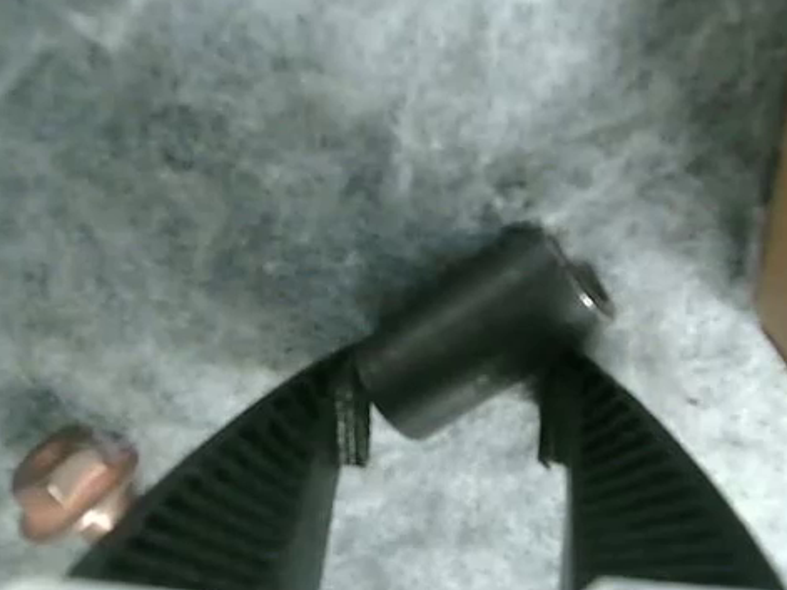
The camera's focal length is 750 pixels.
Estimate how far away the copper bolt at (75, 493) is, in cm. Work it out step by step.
True size ~ 1.9 cm
Edges: (75, 427), (75, 535)
Apparent size = 535 - 427 = 108 px
Distance = focal length * true size / apparent size = 750 * 1.9 / 108 = 13.2 cm
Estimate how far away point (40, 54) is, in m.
0.112
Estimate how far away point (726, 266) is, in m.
0.126
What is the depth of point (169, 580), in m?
0.079
